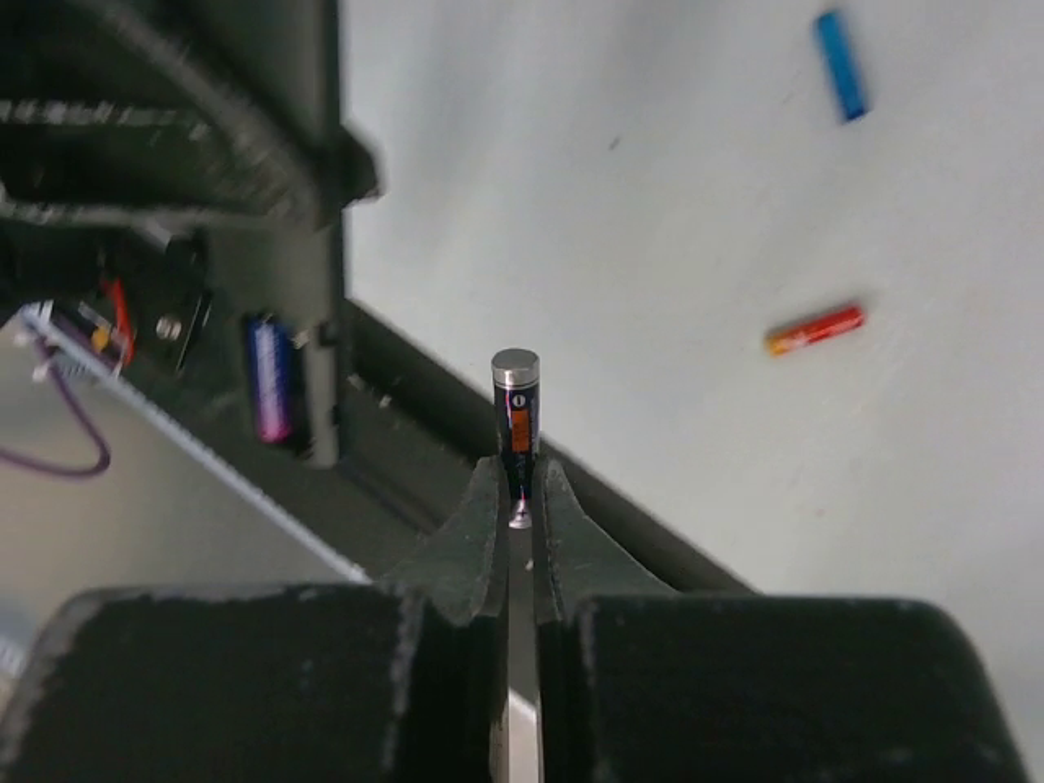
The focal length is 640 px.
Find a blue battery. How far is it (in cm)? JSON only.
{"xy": [269, 343], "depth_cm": 18.0}
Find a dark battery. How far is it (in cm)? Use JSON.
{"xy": [516, 366], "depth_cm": 13.4}
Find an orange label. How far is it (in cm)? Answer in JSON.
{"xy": [519, 416], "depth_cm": 13.8}
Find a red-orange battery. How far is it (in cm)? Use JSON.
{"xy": [839, 322], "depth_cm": 28.1}
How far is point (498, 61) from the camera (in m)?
0.31
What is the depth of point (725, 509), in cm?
33.4
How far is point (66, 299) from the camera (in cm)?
38.7
